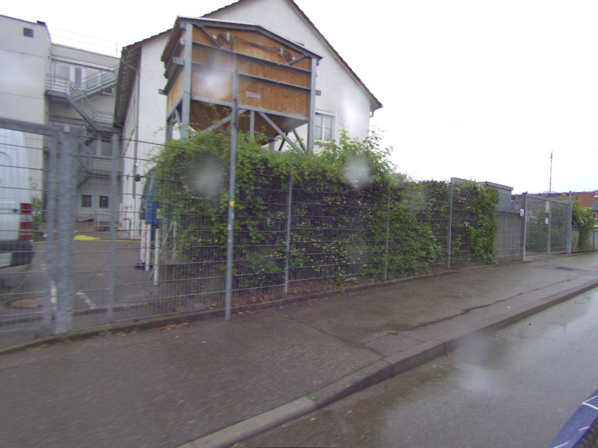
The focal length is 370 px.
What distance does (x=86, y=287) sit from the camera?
6.30 m

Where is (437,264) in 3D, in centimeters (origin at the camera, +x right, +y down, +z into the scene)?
(331, 92, 887)

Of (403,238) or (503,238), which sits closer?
(403,238)

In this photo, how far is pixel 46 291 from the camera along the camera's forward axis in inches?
234

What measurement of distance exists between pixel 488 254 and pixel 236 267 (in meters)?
7.92

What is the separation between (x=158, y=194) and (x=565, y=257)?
584 inches

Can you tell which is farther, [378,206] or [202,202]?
[378,206]

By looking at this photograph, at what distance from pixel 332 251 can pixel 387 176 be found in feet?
5.98

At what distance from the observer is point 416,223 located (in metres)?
8.01

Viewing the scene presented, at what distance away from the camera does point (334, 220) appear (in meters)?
6.59

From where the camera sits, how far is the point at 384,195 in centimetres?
730

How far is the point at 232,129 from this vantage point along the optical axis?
5.38 meters

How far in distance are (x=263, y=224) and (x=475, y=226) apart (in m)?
6.17

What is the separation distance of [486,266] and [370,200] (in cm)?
495

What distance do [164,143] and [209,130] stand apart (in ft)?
3.33

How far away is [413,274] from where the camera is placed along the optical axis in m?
7.96

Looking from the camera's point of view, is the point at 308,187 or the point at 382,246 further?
the point at 382,246

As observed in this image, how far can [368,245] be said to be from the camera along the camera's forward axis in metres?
6.85

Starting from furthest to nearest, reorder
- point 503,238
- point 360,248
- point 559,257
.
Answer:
point 559,257
point 503,238
point 360,248

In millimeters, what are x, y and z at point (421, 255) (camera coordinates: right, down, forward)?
(2733, 676, 8290)

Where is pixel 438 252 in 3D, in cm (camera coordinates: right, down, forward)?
(334, 67, 895)

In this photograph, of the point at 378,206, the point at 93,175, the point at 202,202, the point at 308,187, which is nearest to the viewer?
the point at 93,175

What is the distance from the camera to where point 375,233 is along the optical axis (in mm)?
7145
